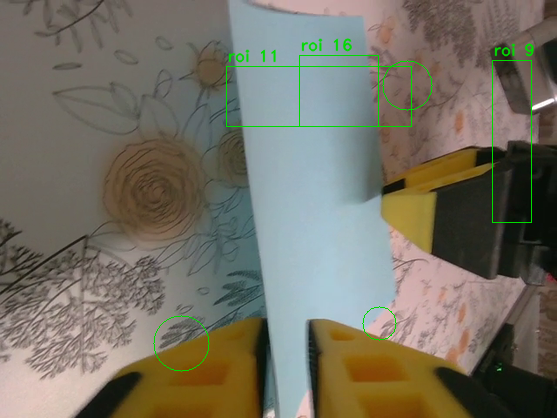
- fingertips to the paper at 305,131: 0.11 m
